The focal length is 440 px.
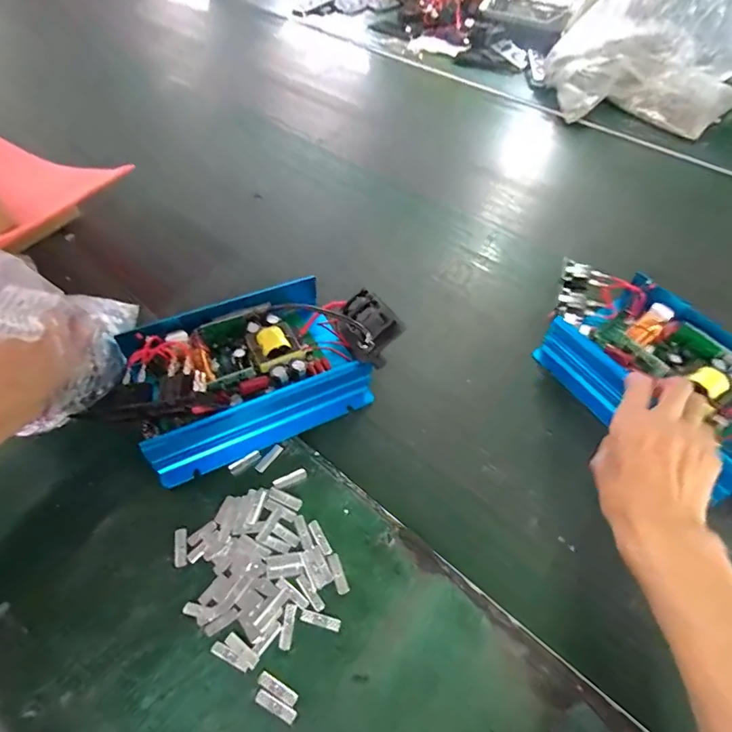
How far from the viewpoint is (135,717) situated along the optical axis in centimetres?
30.4

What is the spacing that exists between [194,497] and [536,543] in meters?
0.40

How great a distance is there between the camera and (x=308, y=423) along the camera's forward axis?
44.5 cm

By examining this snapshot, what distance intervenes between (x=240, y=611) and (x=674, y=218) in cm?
120.7

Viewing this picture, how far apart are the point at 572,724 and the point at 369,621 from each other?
155 mm

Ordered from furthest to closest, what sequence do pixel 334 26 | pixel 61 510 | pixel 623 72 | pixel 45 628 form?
pixel 334 26 > pixel 623 72 > pixel 61 510 > pixel 45 628

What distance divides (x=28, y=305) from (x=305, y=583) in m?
0.31

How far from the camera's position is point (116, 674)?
1.044 feet

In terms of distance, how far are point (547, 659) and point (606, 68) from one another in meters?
0.90

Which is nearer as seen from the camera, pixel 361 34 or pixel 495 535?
pixel 495 535

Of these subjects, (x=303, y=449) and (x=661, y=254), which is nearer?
(x=303, y=449)

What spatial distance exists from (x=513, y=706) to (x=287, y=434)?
284 millimetres

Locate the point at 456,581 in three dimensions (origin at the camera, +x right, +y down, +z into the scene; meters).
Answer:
(0.074, 0.176, 0.355)

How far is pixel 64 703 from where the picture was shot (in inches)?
12.08

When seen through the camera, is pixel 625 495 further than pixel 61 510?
No

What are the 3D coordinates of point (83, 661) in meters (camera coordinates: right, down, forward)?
(-0.209, 0.218, 0.322)

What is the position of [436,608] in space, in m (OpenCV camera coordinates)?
(0.055, 0.190, 0.341)

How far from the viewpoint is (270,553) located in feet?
1.20

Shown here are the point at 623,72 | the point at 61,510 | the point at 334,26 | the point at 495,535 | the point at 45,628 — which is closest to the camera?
the point at 45,628

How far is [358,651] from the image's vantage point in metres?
0.32

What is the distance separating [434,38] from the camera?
938 millimetres

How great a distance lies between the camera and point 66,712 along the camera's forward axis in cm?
30.4

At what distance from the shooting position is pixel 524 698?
0.31 metres
